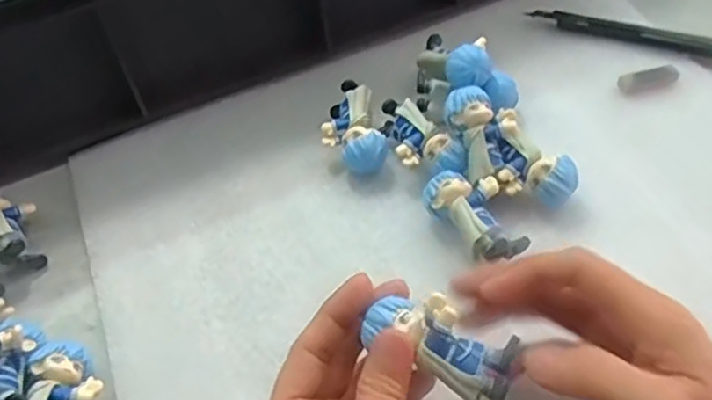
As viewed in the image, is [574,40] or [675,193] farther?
[574,40]

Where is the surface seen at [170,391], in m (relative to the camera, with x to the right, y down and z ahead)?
(-0.091, 0.094, 0.333)

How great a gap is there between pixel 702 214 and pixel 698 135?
0.188 ft

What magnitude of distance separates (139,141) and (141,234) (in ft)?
0.265

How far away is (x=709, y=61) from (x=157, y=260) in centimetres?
37.6

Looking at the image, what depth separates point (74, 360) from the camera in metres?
0.333

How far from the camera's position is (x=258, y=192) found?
0.416m

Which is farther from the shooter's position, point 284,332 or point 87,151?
point 87,151

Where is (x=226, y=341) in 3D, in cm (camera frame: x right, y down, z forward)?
(-6.7, 7.3, 35.0)

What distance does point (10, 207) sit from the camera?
1.321 feet

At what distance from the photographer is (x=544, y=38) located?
476 millimetres

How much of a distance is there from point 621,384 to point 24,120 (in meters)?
0.373

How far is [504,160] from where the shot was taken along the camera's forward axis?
38.6 centimetres

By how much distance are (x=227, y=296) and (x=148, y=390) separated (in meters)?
0.063

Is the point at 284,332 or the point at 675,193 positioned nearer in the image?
the point at 284,332

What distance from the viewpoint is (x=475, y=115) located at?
15.04 inches

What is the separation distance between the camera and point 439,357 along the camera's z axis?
27.2 cm

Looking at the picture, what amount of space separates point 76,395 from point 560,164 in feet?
0.897

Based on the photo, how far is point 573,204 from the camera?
15.39 inches

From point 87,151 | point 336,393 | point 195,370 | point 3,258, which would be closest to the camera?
point 336,393

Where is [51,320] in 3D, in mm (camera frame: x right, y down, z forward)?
(-167, 66, 372)

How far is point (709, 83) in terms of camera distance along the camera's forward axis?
437 millimetres

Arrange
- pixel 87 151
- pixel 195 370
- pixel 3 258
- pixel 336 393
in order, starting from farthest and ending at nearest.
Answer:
pixel 87 151, pixel 3 258, pixel 195 370, pixel 336 393
